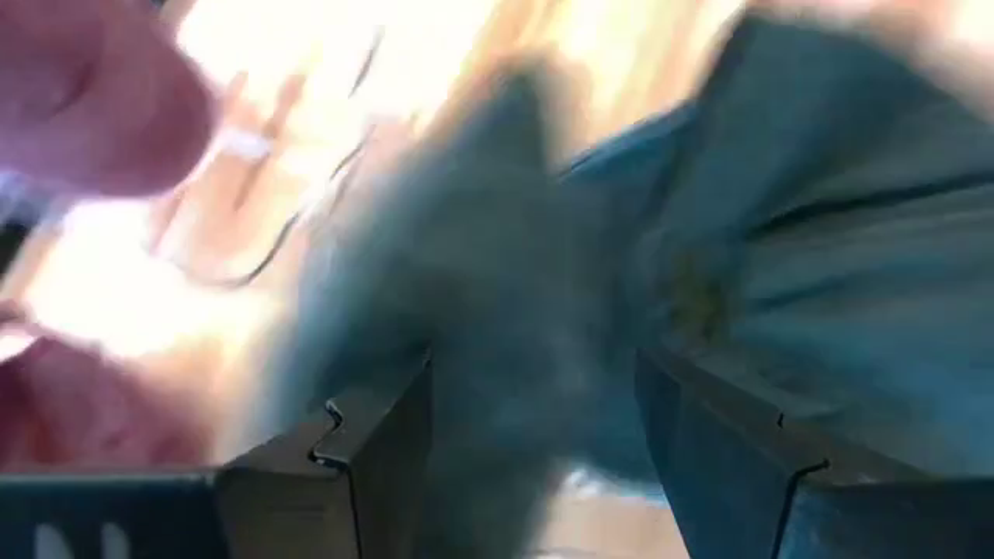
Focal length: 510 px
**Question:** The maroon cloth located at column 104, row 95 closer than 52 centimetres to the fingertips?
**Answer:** Yes.

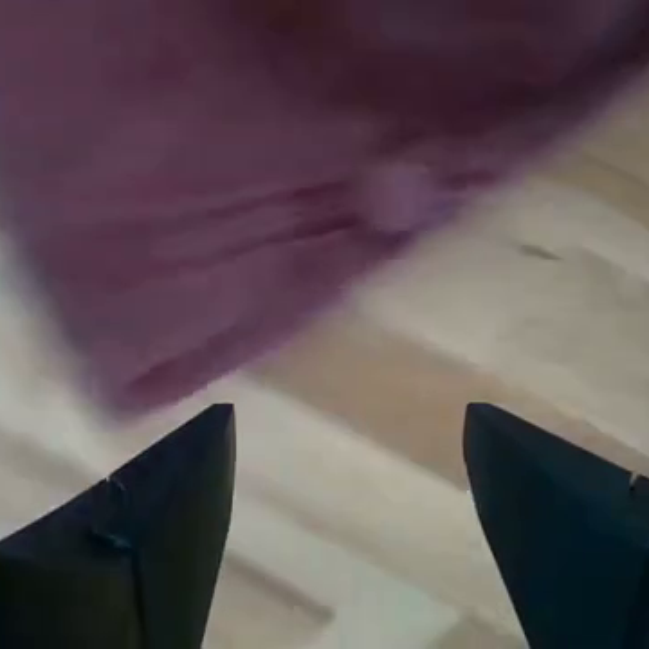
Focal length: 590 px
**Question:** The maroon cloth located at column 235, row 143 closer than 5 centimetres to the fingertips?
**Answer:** No.

